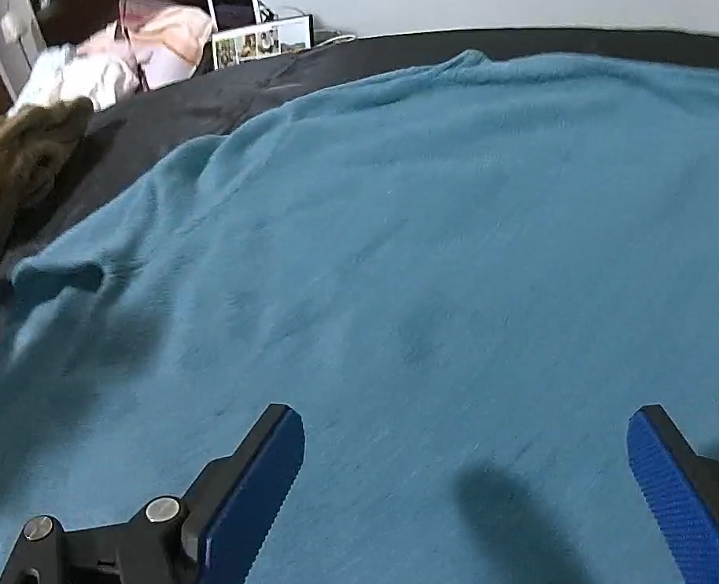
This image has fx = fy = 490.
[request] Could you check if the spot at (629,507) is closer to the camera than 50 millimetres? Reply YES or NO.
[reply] NO.
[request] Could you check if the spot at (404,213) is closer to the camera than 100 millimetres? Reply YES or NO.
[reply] NO.
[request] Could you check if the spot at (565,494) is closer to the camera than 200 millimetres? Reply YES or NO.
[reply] YES.
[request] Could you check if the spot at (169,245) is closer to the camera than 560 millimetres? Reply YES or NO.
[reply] YES.
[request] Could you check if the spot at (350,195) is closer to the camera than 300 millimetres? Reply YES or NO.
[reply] YES.
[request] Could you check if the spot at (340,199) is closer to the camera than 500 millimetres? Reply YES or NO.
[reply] YES.
